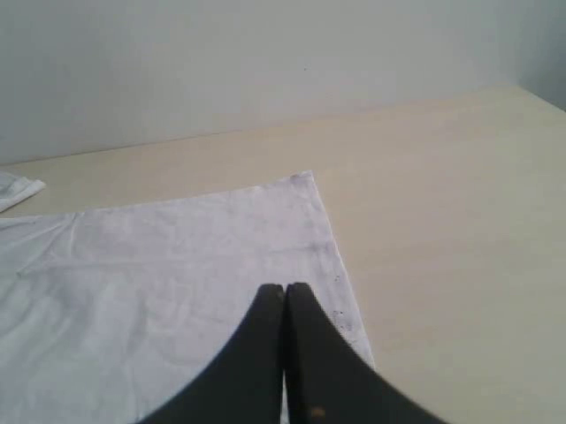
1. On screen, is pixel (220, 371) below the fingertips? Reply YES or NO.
YES.
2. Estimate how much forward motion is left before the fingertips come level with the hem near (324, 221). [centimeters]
Looks like 30.9 cm.
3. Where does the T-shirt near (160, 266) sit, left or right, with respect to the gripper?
Left, that's it.
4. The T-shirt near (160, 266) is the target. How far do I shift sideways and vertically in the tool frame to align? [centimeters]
Shift 11.4 cm left and 13.5 cm down.
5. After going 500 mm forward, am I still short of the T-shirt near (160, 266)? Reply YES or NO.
NO
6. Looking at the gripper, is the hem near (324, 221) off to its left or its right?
right
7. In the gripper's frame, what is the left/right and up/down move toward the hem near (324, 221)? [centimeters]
It's 4.6 cm right and 10.7 cm down in the gripper's frame.
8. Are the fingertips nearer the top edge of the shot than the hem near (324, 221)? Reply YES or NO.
NO.
